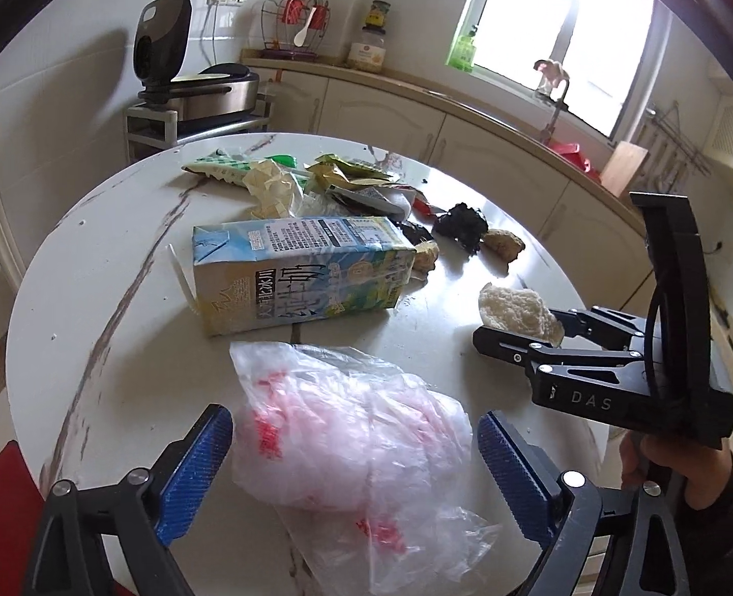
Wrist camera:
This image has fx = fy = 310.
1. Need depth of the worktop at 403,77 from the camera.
1.299 metres
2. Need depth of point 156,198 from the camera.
0.331 metres
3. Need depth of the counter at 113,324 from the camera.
0.202 metres
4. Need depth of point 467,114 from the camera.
1.176 metres
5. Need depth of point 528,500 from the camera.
0.070 metres
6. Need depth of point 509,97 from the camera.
1.187 metres
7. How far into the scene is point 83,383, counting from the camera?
0.157 metres
